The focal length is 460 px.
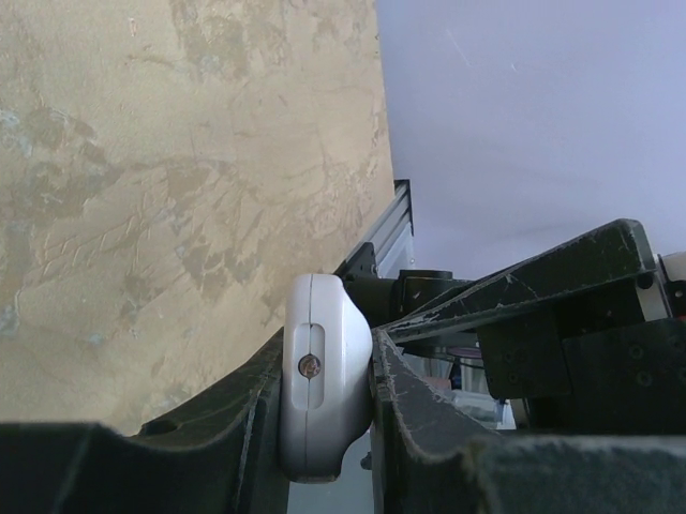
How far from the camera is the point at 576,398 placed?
183 mm

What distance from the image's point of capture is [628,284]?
0.171 m

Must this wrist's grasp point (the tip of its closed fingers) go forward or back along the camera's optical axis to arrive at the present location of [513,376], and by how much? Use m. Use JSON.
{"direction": "forward", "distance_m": 0.056}

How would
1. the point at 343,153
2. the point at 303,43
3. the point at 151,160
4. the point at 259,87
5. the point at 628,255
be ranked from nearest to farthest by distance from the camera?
the point at 628,255 < the point at 151,160 < the point at 259,87 < the point at 303,43 < the point at 343,153

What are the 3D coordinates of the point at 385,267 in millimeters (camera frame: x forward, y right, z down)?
(670, 62, 15)

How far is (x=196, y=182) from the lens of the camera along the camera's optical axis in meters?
0.306

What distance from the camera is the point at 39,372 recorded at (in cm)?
21.5

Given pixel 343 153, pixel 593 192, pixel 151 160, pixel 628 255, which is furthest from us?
pixel 593 192

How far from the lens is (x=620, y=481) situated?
31mm

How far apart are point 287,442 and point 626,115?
699 millimetres

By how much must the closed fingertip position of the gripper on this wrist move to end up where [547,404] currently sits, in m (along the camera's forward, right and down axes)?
(0.046, 0.091, 0.038)

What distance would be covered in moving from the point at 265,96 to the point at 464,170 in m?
0.423

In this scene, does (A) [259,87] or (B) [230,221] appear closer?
(B) [230,221]

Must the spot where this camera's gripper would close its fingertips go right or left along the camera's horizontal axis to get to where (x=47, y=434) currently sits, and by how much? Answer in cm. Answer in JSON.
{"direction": "left", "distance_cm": 1.9}

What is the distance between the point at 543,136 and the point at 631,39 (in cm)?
15.3

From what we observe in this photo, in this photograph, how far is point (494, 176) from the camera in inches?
27.55

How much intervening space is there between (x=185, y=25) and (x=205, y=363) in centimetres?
22.1

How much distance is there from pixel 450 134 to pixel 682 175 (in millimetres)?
324

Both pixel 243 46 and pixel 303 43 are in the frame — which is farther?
pixel 303 43

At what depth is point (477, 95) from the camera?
2.158 ft

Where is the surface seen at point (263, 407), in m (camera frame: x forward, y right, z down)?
(0.086, -0.015, 0.028)

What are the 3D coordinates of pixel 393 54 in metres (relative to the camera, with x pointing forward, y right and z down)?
(0.669, 0.075, -0.296)

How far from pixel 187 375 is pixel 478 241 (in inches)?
22.45

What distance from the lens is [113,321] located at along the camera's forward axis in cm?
25.0

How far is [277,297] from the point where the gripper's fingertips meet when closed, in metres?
0.261

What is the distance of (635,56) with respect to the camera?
569 mm

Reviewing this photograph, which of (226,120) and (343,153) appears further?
(343,153)
